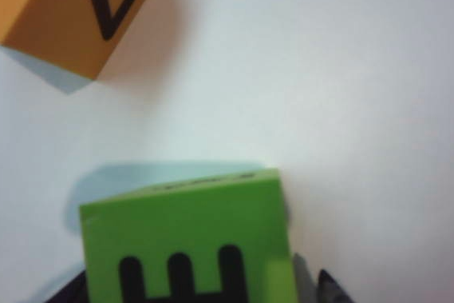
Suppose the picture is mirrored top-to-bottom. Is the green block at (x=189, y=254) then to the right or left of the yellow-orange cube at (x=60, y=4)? right
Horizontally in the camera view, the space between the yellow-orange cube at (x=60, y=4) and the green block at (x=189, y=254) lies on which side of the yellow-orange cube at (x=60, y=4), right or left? right
